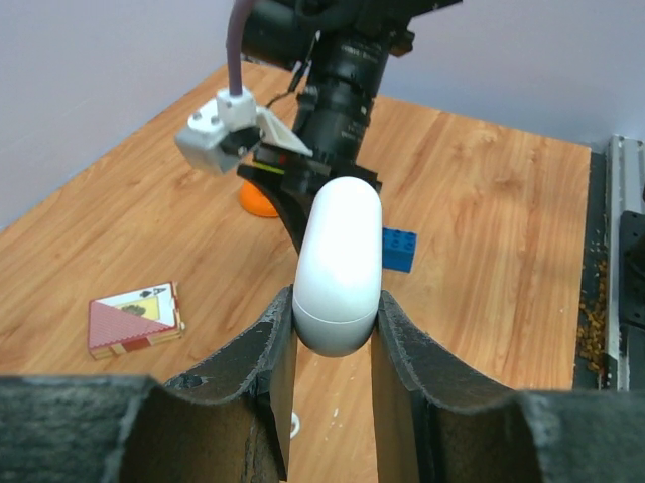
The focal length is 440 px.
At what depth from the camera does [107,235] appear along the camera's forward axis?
0.577m

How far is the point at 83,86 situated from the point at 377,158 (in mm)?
439

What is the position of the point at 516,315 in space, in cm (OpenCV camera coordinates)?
(22.4, 8.6, 49.2)

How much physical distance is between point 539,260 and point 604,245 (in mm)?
119

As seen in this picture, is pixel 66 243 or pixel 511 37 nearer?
pixel 66 243

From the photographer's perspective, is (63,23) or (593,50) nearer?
(63,23)

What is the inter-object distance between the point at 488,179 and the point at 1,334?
65.6 cm

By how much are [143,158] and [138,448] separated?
0.718m

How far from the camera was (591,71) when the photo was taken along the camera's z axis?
688mm

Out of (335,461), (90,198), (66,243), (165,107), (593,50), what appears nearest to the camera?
(335,461)

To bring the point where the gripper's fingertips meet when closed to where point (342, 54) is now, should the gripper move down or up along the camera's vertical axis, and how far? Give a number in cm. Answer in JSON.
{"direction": "up", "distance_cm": 15.4}

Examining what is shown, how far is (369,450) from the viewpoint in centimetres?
39.5

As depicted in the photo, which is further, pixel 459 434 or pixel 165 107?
pixel 165 107

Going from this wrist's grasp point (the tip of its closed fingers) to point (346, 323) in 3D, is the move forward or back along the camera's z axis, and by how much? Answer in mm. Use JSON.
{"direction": "back", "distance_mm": 37}

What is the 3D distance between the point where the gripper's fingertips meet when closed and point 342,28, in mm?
236

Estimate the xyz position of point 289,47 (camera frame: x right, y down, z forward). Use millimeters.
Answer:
(-23, -139, 313)

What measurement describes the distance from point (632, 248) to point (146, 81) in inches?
29.88

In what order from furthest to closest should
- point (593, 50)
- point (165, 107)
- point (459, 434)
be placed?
point (165, 107)
point (593, 50)
point (459, 434)

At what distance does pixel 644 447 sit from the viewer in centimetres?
3.1

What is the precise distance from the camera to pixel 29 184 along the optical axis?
60.0 centimetres

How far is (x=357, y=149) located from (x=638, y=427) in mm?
318

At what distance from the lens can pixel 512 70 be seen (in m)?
0.736

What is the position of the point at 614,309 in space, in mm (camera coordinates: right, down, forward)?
(345, 80, 496)

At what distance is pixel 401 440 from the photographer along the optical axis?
72 mm

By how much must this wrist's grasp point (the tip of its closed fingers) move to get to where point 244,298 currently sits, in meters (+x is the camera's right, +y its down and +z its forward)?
(-0.095, 0.048, 0.361)

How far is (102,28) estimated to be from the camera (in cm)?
62.6

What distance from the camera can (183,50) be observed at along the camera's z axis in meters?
0.783
